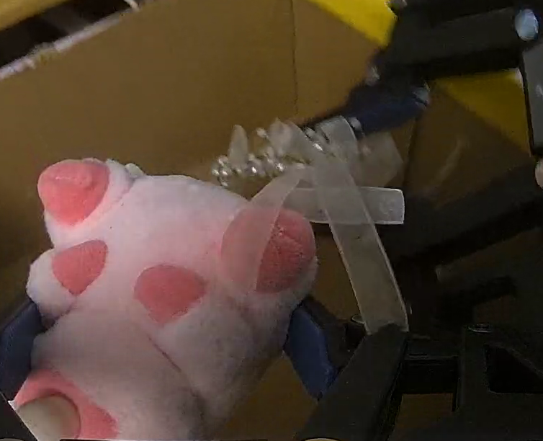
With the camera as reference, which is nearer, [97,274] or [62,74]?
[97,274]

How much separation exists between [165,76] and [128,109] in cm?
2.4

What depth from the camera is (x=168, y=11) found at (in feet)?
0.74

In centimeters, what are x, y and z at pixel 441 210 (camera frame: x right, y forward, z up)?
(4.6, 13.9, 0.2)

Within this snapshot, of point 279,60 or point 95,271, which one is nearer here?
point 95,271

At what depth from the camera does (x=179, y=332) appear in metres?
0.12

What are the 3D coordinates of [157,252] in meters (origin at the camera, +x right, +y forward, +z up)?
(-0.026, 0.123, -0.008)

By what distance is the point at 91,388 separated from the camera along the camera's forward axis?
0.11 metres

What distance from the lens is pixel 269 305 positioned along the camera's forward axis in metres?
0.12

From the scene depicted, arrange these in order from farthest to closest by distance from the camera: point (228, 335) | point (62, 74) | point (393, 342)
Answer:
point (62, 74) > point (228, 335) > point (393, 342)

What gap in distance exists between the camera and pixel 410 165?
235 millimetres

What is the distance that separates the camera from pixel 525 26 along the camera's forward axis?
124 mm

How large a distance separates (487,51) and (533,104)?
0.080 feet

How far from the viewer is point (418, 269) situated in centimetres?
14.5

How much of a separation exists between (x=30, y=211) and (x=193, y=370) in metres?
0.17

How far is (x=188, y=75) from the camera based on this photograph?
0.26 metres

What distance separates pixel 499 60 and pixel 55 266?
13.1 centimetres
